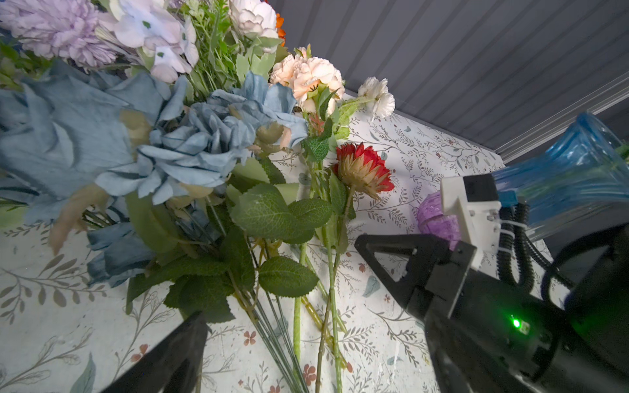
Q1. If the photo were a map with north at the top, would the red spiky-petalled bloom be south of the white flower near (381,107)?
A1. yes

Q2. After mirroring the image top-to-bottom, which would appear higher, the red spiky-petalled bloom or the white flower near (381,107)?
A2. the red spiky-petalled bloom

